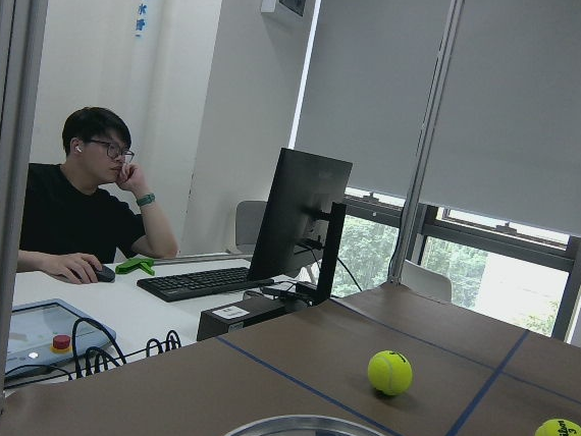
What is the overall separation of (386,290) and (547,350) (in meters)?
0.425

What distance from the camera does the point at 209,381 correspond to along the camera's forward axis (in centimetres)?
67.8

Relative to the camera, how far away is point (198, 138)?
2.381 metres

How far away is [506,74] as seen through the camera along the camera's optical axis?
2.513 metres

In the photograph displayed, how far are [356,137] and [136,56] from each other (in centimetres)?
134.7

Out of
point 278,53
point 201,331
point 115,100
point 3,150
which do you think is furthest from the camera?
point 278,53

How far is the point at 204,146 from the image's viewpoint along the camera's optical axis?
2434mm

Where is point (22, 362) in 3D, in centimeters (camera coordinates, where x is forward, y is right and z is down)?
(75.3, -43.3, 23.4)

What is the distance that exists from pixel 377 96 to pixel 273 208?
199.0 cm

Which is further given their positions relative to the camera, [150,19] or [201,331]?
[150,19]

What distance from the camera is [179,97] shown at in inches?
95.79

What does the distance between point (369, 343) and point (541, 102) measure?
2.039 m

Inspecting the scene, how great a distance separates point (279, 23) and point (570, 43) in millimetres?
1509

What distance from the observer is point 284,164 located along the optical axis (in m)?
1.064

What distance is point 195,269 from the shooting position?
1.566 m

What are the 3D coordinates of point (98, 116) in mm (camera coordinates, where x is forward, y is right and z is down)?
(1550, -635, -336)

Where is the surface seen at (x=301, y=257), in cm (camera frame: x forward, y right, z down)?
(131.4, 3.0, 10.9)

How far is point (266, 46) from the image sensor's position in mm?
2670

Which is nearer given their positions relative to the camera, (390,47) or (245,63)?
(245,63)

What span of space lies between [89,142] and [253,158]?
1332 mm

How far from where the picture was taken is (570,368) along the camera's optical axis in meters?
1.043

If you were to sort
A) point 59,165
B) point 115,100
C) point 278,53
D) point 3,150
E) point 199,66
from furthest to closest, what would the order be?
point 278,53 > point 115,100 > point 199,66 > point 59,165 > point 3,150

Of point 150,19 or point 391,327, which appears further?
point 150,19
